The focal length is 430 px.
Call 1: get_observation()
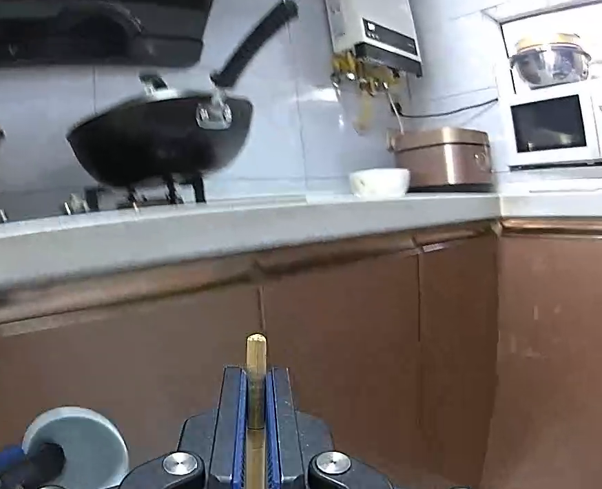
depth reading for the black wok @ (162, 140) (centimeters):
57.5
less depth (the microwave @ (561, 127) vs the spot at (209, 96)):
spot at (209, 96)
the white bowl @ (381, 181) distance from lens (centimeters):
116.0
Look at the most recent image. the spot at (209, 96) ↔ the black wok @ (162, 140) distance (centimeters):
9.1
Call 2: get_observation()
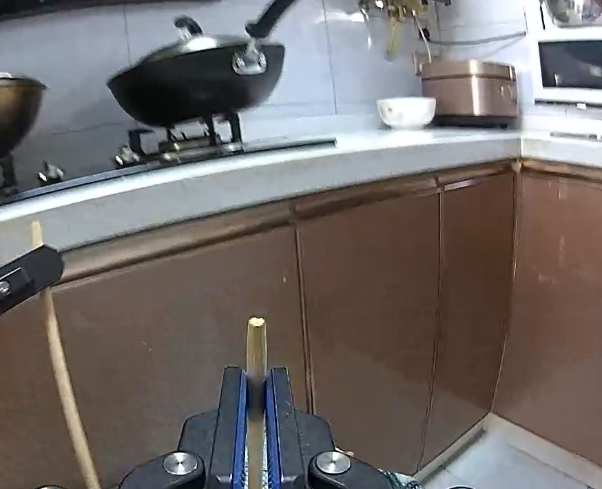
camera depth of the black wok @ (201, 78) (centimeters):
59.5
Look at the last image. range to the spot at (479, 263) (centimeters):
79.9
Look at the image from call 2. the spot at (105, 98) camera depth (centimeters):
84.9
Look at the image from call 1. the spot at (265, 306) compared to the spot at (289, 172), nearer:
spot at (265, 306)
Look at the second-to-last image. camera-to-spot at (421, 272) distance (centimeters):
63.5
